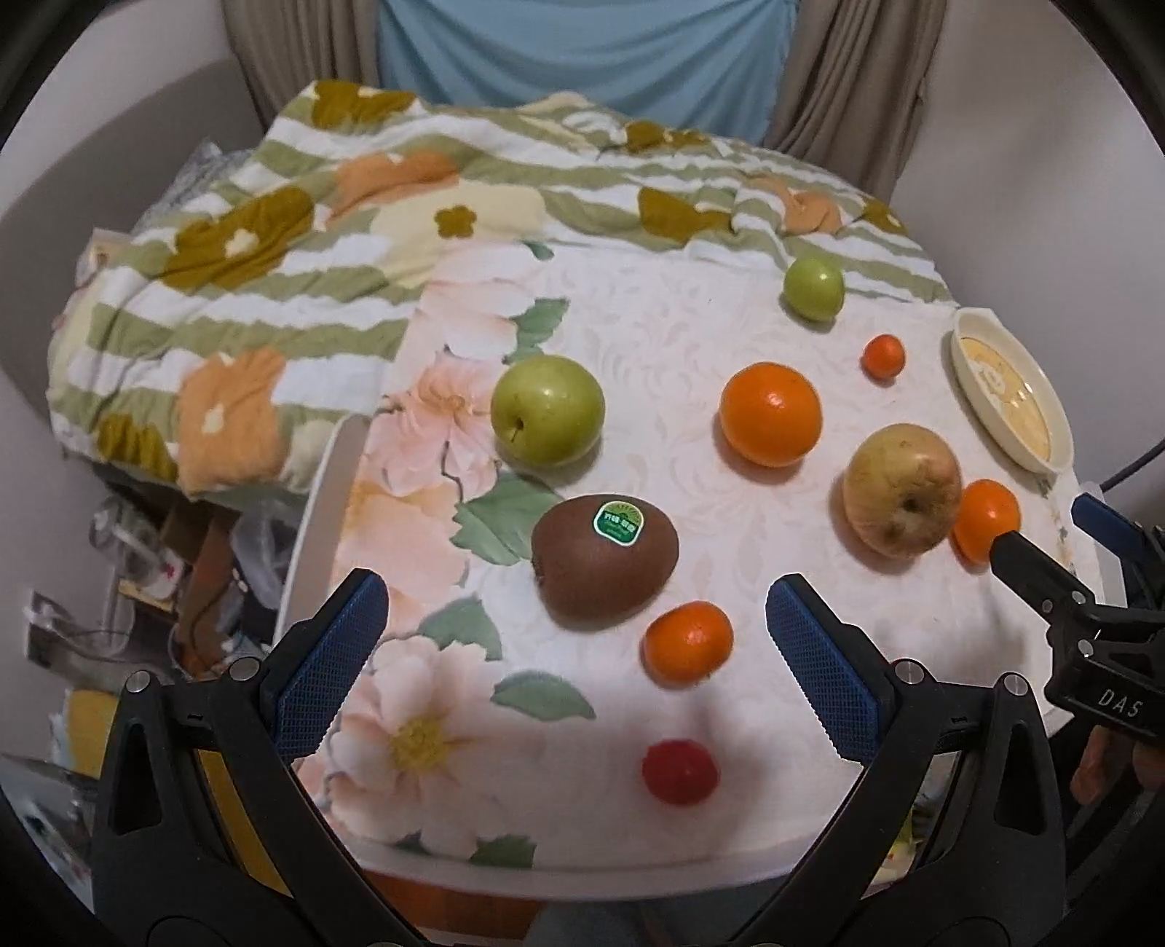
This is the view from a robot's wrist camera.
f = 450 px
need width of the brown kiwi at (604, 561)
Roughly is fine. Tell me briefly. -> The brown kiwi at (604, 561) measures 6 centimetres across.
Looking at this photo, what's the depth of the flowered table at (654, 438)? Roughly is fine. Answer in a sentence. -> The flowered table at (654, 438) appears at a camera distance of 24 centimetres.
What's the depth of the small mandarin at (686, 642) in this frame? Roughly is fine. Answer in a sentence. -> Seen from the camera, the small mandarin at (686, 642) lies at a depth of 16 centimetres.
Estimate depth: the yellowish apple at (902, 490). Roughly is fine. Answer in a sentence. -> The camera sees the yellowish apple at (902, 490) at a depth of 18 centimetres.
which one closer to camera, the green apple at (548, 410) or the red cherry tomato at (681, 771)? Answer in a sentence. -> When the green apple at (548, 410) and the red cherry tomato at (681, 771) are compared by distance to the camera, the closer is the red cherry tomato.
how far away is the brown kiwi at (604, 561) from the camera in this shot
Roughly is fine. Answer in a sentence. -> Measured from the camera, the brown kiwi at (604, 561) is 17 centimetres away.
